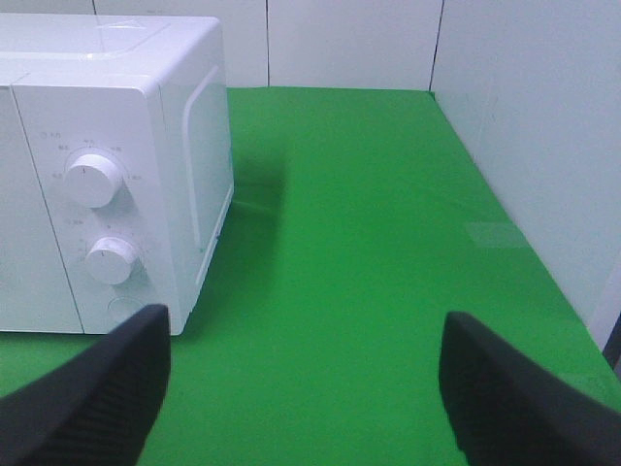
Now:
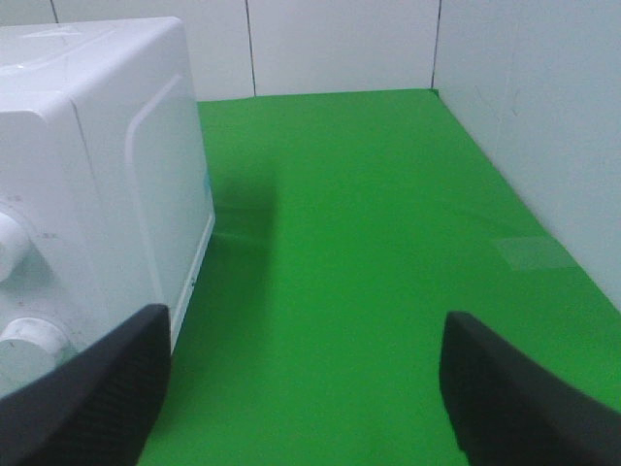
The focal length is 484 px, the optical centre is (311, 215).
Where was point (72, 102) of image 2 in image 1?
[158, 83]
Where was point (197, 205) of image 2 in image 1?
[222, 174]
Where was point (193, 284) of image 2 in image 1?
[217, 238]
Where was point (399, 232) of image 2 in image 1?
[388, 211]
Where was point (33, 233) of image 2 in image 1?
[126, 175]
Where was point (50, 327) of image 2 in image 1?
[128, 245]
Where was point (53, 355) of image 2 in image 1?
[130, 265]
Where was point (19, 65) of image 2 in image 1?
[112, 52]
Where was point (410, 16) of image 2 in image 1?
[415, 25]
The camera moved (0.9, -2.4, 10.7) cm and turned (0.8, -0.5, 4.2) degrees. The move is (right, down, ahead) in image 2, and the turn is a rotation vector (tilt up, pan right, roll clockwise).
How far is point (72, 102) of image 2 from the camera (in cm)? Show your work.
Match in image 1: (158, 83)
Lens distortion: small
With the camera's turn undone = (158, 83) rotated by (-0.8, 0.5, -4.2) degrees = (154, 102)
Disparity in x = 154 − 72 = 82 px
Pixels from centre = 154 − 311 = -157 px
Depth = (focal length × move right − pixels from centre × move ahead) ÷ disparity = (484 × 0.9 − (-157) × 10.7) ÷ 82 = (435.6 − (-1679.9)) ÷ 82 = 2115.5 ÷ 82 = 25.8 cm
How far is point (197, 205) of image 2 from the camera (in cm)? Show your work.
Match in image 1: (222, 174)
Lens distortion: small
With the camera's turn undone = (222, 174) rotated by (-0.8, 0.5, -4.2) degrees = (224, 187)
Disparity in x = 224 − 197 = 27 px
Pixels from centre = 224 − 311 = -87 px
Depth = (focal length × move right − pixels from centre × move ahead) ÷ disparity = (484 × 0.9 − (-87) × 10.7) ÷ 27 = (435.6 − (-930.9)) ÷ 27 = 1366.5 ÷ 27 = 50.6 cm
